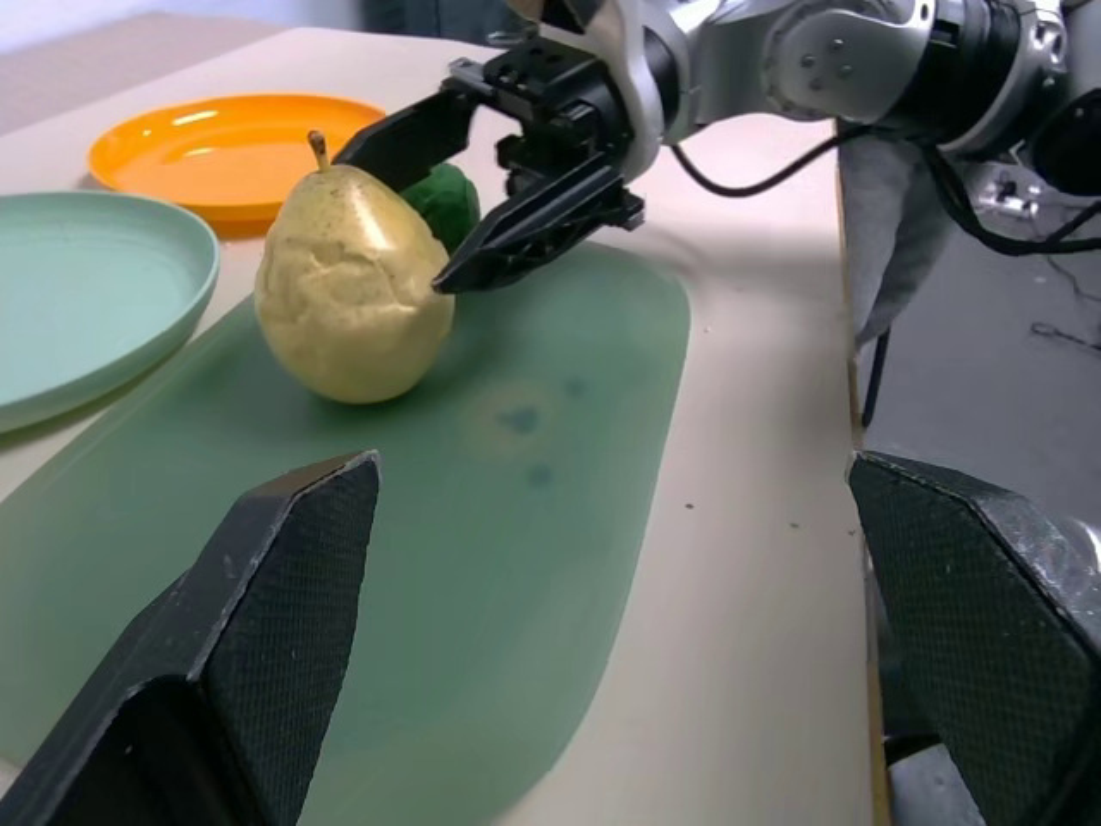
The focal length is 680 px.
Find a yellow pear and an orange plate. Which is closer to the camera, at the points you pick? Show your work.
Yellow pear: at (350, 308), depth ≈ 22.2 cm
Orange plate: at (224, 159), depth ≈ 45.2 cm
Compare the depths: 22.2 < 45.2
Answer: yellow pear
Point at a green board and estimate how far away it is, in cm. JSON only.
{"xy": [522, 456], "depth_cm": 24.9}
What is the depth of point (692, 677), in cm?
18.8
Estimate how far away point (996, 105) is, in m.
0.27
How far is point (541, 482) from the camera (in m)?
0.24
